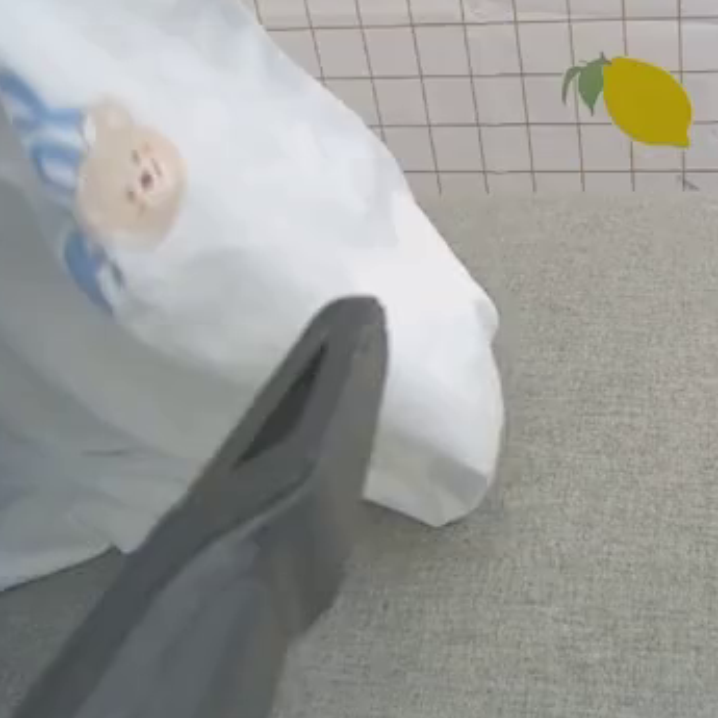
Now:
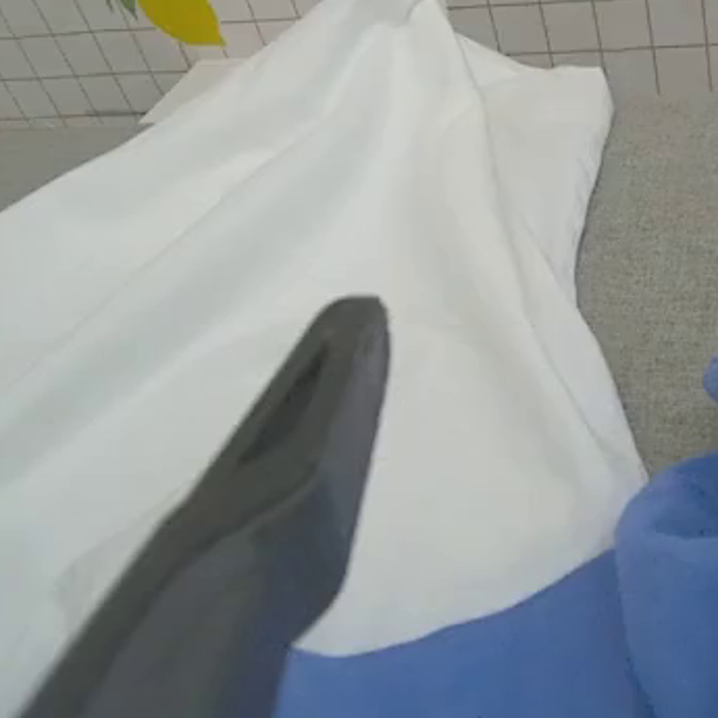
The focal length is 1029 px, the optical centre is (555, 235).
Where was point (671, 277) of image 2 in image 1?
[535, 327]
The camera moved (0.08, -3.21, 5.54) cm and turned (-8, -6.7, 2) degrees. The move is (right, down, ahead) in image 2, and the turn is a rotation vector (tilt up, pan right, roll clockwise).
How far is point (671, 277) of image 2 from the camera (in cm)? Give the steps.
In image 1: (535, 327)
Lens distortion: small
With the camera's turn undone = (535, 327) rotated by (8, 6.7, -2) degrees = (656, 182)
Parallax in y = 182 - 277 = -95 px
Pixels from centre = 182 - 235 = -53 px
Depth = (focal length * move down - pixels from centre * move ahead) / parallax = (1029 * (-3.21) - (-53) * 5.54) / (-95) = (-3303.09 - (-293.62)) / (-95) = -3009.47 / (-95) = 31.7 cm
